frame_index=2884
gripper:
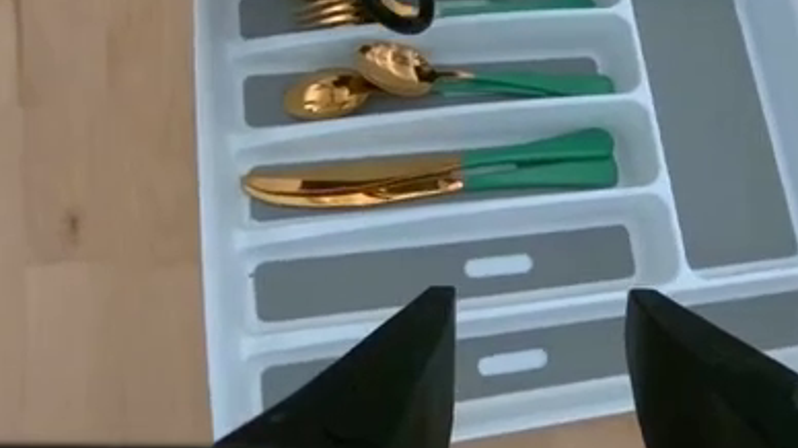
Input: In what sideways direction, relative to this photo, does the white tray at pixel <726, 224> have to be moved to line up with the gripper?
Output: Left
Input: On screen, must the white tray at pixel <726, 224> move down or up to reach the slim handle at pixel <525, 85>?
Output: Up
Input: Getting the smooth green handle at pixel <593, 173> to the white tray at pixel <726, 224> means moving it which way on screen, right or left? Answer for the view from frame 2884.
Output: Right
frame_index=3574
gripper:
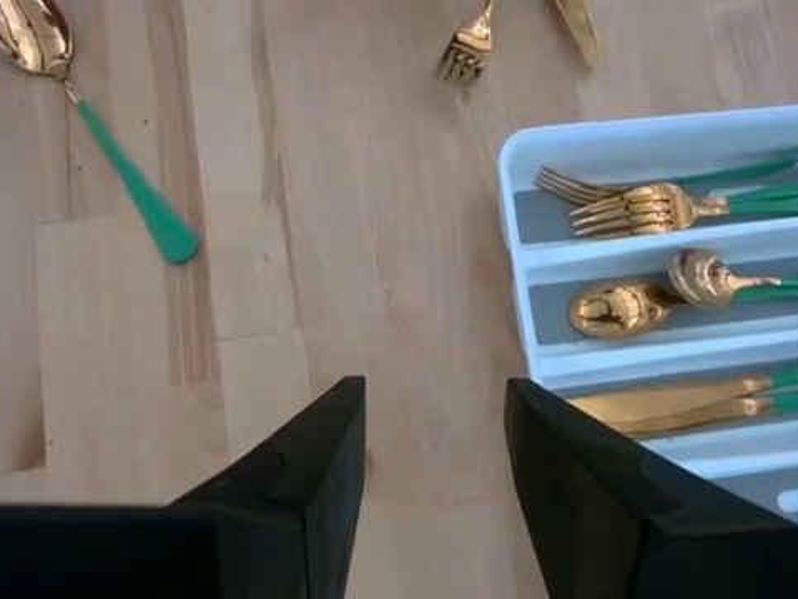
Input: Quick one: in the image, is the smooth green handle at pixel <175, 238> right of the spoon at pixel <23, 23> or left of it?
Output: Right
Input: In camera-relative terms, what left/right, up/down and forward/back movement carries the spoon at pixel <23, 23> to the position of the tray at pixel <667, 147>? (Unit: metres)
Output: 0.360 metres right, 0.071 metres down, 0.005 metres back
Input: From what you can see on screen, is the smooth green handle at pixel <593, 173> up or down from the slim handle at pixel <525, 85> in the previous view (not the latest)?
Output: Down
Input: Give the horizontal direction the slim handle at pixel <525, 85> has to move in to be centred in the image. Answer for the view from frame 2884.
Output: Left
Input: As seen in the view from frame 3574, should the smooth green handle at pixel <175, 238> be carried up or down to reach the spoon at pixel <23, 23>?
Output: Up
